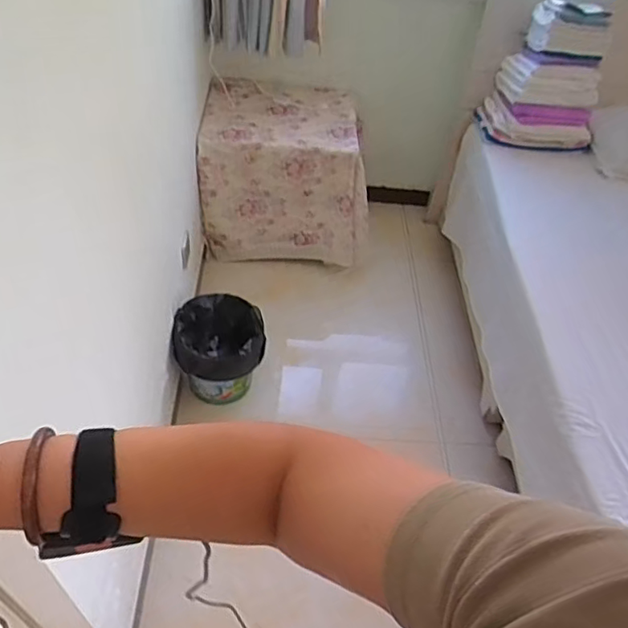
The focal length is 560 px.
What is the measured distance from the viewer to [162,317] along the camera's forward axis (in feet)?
4.91

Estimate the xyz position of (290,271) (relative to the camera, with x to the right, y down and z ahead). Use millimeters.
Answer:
(-93, -165, 2198)

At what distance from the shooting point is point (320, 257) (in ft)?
6.98

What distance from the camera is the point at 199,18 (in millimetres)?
1630

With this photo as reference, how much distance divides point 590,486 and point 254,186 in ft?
4.38

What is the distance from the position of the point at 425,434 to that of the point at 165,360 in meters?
0.88

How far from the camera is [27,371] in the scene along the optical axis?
1.10 meters

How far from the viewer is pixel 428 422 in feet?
6.05

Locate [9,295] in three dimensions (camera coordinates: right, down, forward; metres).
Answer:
(-0.571, -0.035, 1.055)

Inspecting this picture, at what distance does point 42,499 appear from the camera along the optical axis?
0.34 m

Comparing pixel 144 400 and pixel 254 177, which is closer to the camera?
pixel 144 400

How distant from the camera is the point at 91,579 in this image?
41.54 inches

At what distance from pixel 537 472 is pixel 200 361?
910 millimetres

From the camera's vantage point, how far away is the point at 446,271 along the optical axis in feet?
7.10

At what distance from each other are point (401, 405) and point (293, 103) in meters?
1.13

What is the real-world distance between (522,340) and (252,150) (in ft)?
3.35

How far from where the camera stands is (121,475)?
350 mm

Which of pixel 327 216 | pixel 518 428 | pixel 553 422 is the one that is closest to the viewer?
pixel 553 422

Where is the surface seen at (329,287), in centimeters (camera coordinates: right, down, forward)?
(6.1, -10.2, 220.0)

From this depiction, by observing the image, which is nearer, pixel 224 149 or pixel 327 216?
pixel 224 149

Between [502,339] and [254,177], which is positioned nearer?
[502,339]

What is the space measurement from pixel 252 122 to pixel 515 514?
5.775 ft

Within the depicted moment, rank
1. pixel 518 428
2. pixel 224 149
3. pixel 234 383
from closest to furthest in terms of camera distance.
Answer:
pixel 518 428 → pixel 234 383 → pixel 224 149
